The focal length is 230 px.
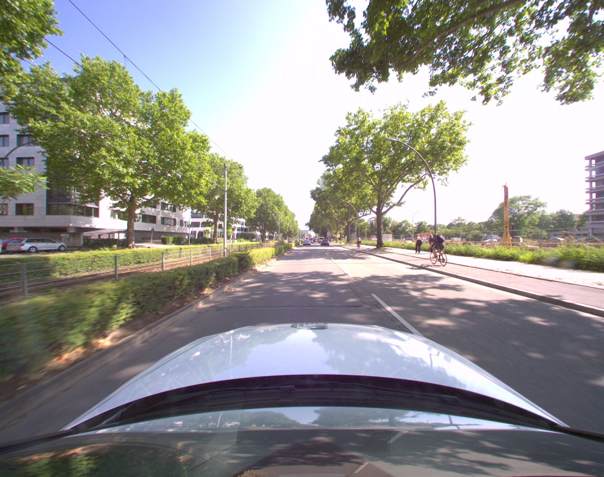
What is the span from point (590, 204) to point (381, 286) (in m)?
111

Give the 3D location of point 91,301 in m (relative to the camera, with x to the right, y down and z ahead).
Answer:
(-2.84, 0.83, 2.99)

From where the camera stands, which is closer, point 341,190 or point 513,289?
point 513,289

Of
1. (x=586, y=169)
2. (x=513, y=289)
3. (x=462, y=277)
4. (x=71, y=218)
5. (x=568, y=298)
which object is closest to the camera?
(x=568, y=298)

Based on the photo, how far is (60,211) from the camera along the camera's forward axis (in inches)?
1364

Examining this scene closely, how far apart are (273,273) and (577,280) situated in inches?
419

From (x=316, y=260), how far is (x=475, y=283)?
375 inches

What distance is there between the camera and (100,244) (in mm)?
27958

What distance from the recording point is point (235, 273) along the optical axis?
8.72 meters

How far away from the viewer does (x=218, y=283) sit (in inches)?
289

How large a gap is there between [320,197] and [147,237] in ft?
123

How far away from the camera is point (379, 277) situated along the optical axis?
8790 mm

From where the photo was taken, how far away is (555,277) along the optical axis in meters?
7.84

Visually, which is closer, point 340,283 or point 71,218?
point 340,283

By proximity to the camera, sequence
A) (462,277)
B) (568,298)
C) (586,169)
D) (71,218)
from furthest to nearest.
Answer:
1. (586,169)
2. (71,218)
3. (462,277)
4. (568,298)

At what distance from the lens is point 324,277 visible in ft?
29.5

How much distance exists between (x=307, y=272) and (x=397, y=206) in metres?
21.4

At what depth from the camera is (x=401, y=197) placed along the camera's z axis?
28887 mm

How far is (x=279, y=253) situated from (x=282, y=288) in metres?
13.5

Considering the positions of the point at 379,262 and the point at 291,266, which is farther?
the point at 379,262

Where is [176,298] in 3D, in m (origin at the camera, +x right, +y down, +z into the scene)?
(-2.76, 1.29, 4.80)

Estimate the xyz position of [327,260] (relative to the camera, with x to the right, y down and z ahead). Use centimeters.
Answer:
(152, 165, 1624)

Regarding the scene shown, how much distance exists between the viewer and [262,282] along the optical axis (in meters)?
8.25
